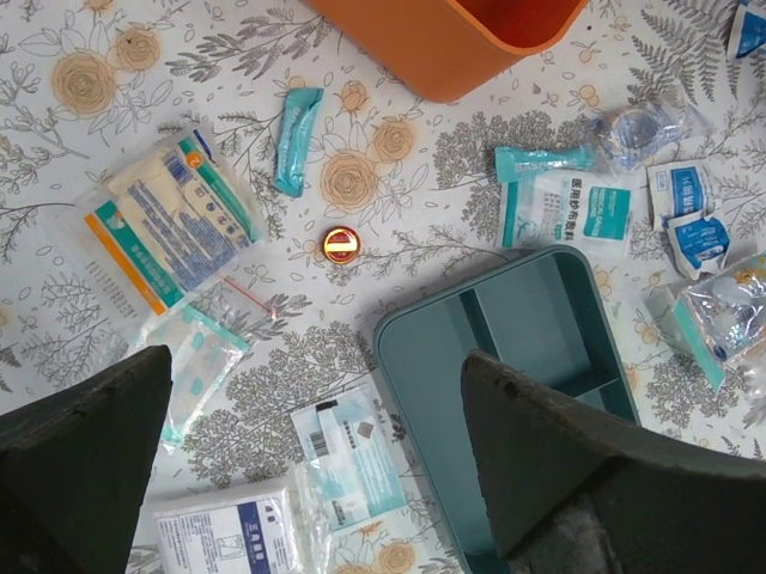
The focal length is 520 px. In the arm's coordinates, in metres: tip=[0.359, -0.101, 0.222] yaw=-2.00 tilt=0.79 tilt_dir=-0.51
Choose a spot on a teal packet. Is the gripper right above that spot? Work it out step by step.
Teal packet: pixel (304, 98)
Going straight down, the gripper lands at: (289, 293)
Offset right in the picture ≈ 0.009 m
Offset up in the picture ≈ 0.129 m
Picture right, in the arm's axes = (cos(yaw), sin(yaw)) = (cos(-2.00), sin(-2.00)) = (-0.416, -0.909)
Picture up, in the arm's axes = (-sin(yaw), cos(yaw)) = (0.909, -0.416)
Move = offset right * picture right + offset up * picture up = 0.009 * (-0.416, -0.909) + 0.129 * (0.909, -0.416) = (0.114, -0.062) m
Goal = tip + move = (0.359, -0.101) + (0.114, -0.062) = (0.473, -0.163) m
Distance to move = sqrt(0.114^2 + (-0.062)^2) = 0.130 m
Lined up (within 0.02 m)? 0.130 >= 0.02, so no
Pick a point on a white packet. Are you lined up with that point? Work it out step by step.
White packet: pixel (565, 208)
Going straight down, the gripper lands at: (289, 293)
Offset right in the picture ≈ 0.194 m
Offset up in the picture ≈ 0.060 m
Picture right, in the arm's axes = (cos(yaw), sin(yaw)) = (cos(-2.00), sin(-2.00)) = (-0.416, -0.909)
Picture up, in the arm's axes = (-sin(yaw), cos(yaw)) = (0.909, -0.416)
Move = offset right * picture right + offset up * picture up = 0.194 * (-0.416, -0.909) + 0.060 * (0.909, -0.416) = (-0.026, -0.201) m
Goal = tip + move = (0.359, -0.101) + (-0.026, -0.201) = (0.333, -0.302) m
Distance to move = sqrt((-0.026)^2 + (-0.201)^2) = 0.203 m
Lined up (within 0.02 m)? 0.203 >= 0.02, so no
